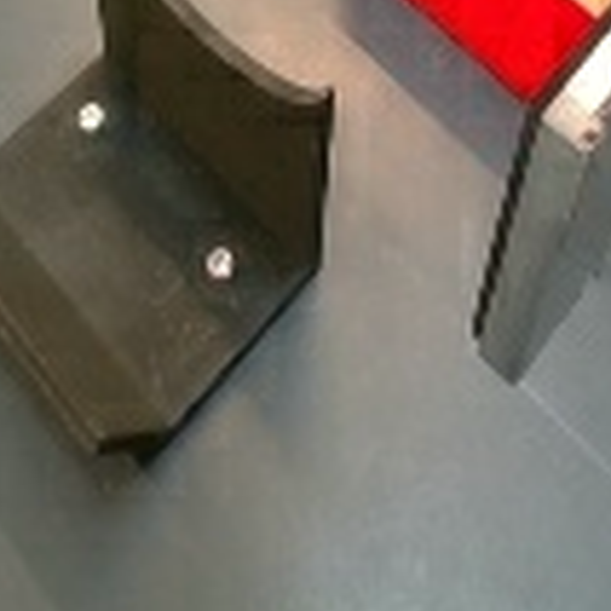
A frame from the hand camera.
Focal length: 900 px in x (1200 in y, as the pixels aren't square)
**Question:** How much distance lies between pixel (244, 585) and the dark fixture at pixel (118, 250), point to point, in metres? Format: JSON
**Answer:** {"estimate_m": 0.106}

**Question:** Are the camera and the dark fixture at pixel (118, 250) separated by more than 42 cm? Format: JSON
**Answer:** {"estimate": false}

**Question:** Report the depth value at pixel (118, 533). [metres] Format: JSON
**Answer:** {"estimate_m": 0.298}

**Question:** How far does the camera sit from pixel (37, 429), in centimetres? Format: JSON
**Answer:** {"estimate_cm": 31.2}

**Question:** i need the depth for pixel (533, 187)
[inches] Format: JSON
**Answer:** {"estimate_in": 4.5}

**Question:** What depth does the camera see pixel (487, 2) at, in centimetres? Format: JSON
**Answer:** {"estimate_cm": 37.5}

